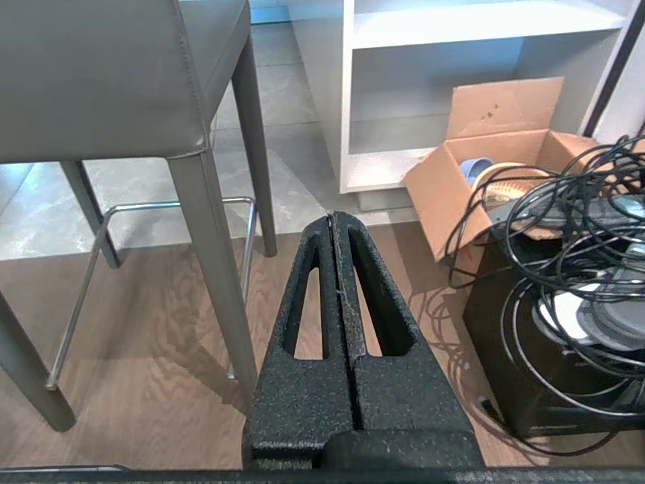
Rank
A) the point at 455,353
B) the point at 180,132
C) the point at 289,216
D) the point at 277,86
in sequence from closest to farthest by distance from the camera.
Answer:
the point at 180,132 < the point at 455,353 < the point at 289,216 < the point at 277,86

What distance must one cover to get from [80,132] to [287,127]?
118.5 centimetres

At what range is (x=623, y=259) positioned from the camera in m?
0.60

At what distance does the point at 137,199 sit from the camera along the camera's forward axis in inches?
47.85

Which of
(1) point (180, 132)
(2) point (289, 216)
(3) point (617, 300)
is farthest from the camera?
(2) point (289, 216)

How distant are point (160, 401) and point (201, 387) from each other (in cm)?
7.6

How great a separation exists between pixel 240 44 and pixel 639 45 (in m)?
0.81

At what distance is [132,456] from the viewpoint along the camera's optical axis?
0.70 meters

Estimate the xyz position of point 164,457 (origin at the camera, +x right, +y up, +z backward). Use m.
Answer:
(-0.264, -0.359, -0.704)

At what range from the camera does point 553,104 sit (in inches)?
38.27

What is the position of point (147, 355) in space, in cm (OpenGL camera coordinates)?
(-35.0, -22.8, -84.5)

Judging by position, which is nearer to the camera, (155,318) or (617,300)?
(617,300)

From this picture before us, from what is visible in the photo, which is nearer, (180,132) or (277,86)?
(180,132)

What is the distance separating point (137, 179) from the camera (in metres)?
1.30

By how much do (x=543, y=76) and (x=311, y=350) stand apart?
915 mm

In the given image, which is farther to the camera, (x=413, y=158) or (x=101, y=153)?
(x=413, y=158)

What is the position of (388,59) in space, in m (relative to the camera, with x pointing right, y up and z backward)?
(0.181, 0.511, -1.231)

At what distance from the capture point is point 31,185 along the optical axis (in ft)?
4.19

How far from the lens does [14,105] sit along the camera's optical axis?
36.0 centimetres

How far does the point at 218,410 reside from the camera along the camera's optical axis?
2.506ft

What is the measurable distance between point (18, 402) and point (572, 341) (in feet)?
3.03

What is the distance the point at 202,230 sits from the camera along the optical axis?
0.47 meters

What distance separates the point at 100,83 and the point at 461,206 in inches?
26.61
